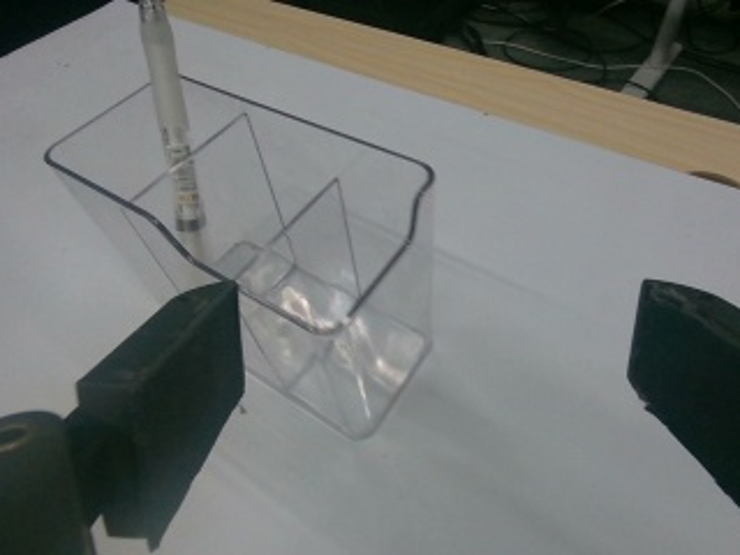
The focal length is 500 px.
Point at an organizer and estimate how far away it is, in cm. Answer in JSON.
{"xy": [410, 267], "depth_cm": 17.4}
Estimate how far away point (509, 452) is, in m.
0.21
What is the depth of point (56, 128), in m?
0.37
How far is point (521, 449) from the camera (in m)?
0.21
